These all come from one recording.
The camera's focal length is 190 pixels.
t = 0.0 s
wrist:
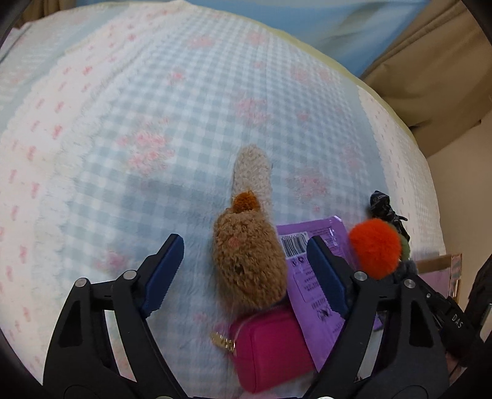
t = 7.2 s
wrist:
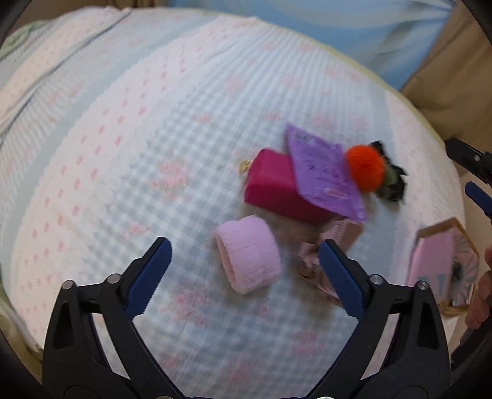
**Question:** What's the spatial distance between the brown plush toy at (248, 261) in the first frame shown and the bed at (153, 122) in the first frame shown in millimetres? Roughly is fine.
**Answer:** That's roughly 140 millimetres.

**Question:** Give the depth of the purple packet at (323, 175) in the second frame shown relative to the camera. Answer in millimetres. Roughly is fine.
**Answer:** Looks like 223 millimetres.

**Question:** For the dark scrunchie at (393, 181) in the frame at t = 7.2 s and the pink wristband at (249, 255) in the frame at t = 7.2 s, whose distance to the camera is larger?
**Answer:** The dark scrunchie is the farther one.

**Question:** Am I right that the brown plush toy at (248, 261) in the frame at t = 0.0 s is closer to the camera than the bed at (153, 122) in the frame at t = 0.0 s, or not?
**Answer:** Yep.

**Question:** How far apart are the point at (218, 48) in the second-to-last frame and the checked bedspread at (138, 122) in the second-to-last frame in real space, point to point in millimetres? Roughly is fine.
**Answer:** Approximately 182 millimetres.

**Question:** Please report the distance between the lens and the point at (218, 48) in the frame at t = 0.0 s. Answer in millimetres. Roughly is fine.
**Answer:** Estimated at 224 millimetres.

